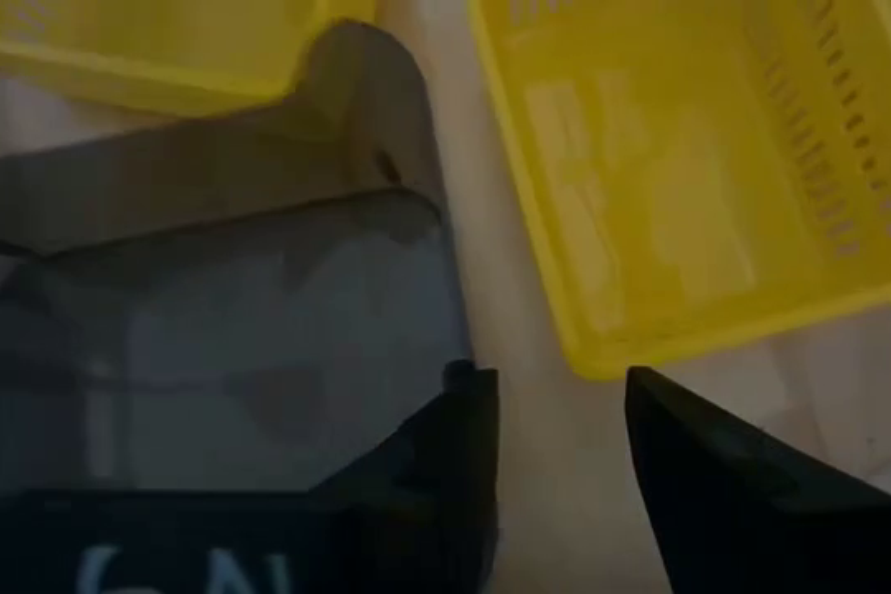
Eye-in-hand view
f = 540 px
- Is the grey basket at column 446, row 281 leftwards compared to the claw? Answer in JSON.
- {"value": true}
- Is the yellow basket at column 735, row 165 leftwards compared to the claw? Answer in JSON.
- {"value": false}
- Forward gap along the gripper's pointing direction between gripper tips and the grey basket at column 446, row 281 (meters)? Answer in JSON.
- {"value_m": 0.089}
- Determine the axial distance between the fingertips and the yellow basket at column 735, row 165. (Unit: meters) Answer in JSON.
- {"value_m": 0.108}
